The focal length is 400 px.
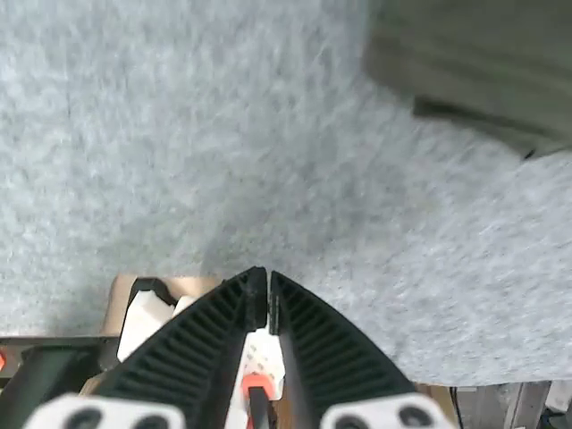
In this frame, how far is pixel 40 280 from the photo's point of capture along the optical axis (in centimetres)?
24.6

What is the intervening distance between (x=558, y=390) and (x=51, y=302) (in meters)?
1.762

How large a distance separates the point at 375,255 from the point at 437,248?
0.100ft

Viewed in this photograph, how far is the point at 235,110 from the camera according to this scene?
0.175m

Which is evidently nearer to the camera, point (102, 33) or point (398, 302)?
point (102, 33)

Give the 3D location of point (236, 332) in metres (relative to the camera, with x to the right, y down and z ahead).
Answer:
(-0.016, 0.031, 0.108)

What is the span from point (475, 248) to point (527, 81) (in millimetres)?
91

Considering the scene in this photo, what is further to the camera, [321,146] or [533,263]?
[533,263]

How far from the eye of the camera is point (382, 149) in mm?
177

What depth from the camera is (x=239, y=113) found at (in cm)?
17.5

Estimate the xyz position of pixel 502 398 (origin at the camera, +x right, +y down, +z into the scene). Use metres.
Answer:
(0.842, 0.741, 1.632)

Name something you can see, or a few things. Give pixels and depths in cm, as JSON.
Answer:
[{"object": "dark shirt", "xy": [464, 63], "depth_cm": 13.0}]

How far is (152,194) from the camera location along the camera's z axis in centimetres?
20.2

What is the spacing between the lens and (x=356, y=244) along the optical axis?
20.6 centimetres

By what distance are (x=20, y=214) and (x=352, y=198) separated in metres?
0.179

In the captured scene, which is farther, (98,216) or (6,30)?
(98,216)

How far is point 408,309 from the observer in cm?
22.4

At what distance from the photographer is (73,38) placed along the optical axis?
0.166 metres
